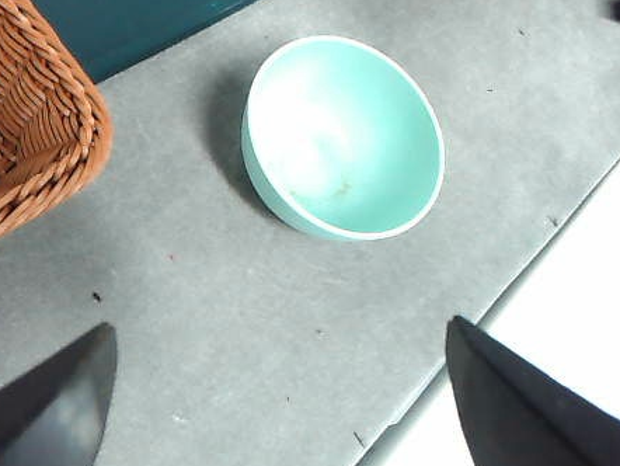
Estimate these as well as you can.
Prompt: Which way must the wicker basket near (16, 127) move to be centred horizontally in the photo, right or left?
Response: right

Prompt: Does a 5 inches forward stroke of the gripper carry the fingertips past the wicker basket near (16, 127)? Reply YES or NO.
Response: NO

